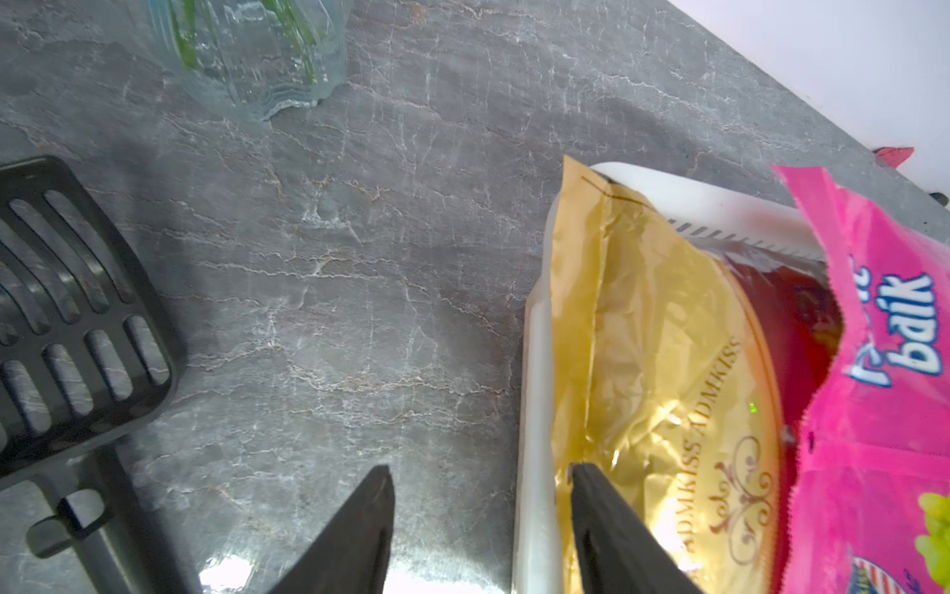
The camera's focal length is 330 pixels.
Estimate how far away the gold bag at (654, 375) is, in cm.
12.5
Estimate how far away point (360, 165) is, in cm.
21.7
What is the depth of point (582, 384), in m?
0.124
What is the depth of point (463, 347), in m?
0.222
